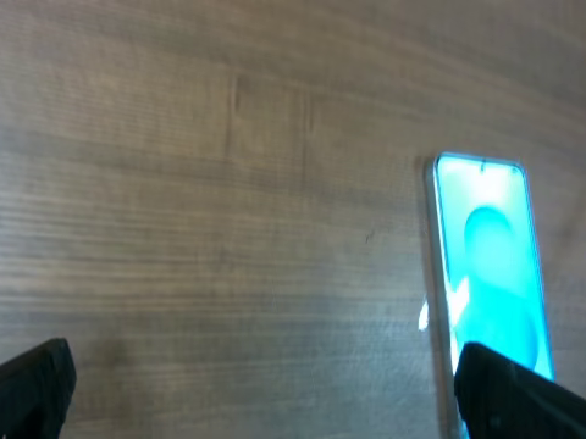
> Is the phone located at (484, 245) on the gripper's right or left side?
right
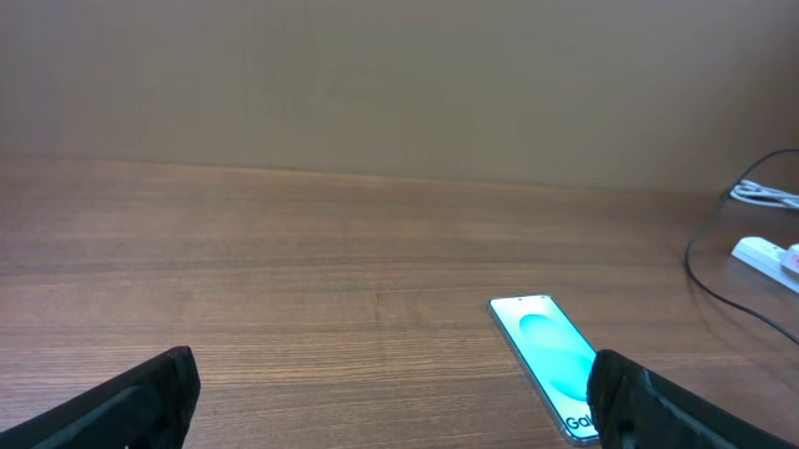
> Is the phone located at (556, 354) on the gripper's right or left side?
right
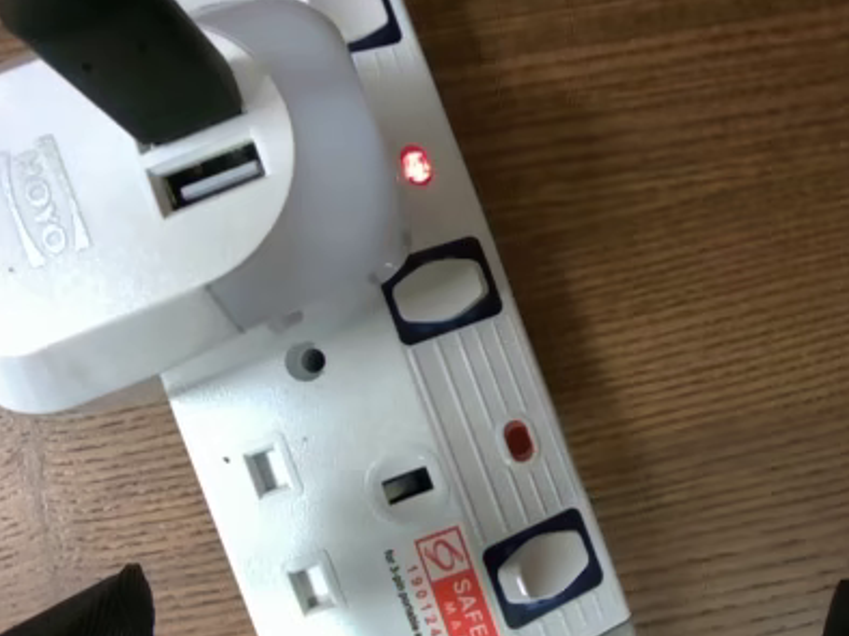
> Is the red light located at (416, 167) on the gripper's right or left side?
left
